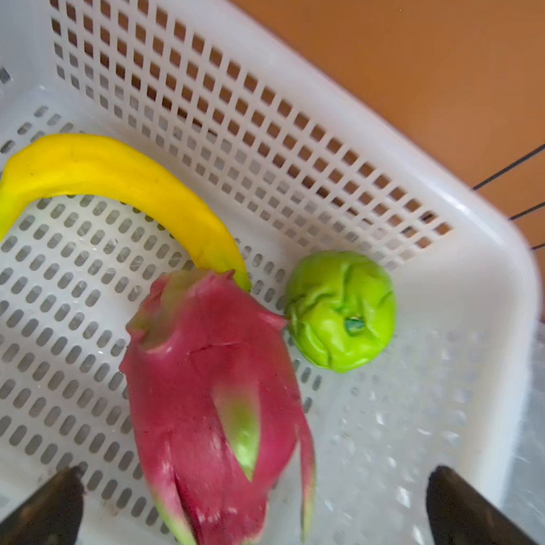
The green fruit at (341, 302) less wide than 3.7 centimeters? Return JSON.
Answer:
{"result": false}
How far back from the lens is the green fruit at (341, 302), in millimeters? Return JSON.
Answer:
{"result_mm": 191}
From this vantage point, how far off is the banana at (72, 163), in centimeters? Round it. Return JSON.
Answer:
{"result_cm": 20}
